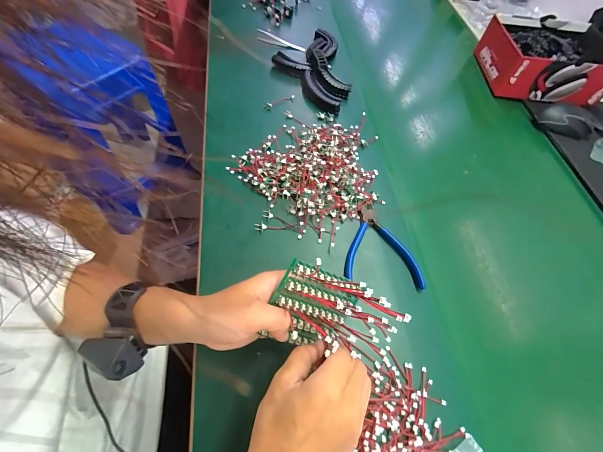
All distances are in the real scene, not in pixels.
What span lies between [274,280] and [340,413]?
12.1 centimetres

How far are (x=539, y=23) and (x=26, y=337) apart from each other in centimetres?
113.5

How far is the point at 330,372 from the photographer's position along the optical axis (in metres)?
0.233

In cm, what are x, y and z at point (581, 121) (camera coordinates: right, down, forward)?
(59.2, -22.0, 63.2)

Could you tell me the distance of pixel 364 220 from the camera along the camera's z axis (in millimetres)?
434

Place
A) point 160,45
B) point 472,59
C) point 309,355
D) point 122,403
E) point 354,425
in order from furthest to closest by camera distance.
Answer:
point 160,45 > point 472,59 > point 122,403 > point 309,355 > point 354,425

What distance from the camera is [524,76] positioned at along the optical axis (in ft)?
2.113

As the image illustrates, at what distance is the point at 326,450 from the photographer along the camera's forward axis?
8.48 inches

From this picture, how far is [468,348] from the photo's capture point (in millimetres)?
695

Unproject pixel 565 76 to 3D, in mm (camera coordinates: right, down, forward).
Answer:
(567, -321, 644)

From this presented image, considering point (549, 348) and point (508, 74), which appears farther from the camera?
point (508, 74)

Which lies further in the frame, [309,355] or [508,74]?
[508,74]

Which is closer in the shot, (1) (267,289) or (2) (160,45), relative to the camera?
(1) (267,289)

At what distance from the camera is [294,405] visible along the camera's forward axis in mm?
219

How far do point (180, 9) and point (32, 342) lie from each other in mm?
1570

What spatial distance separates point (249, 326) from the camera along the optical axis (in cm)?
25.3

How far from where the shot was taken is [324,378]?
226 mm

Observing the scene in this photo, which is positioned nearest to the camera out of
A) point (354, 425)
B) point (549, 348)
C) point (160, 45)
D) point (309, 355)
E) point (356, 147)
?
point (354, 425)

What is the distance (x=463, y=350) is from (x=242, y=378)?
0.591 meters

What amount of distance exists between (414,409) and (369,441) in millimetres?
58

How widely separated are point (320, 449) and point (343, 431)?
0.067ft

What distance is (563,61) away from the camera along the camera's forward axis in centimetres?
63.1

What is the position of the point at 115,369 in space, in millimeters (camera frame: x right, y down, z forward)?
(-166, 128, 266)
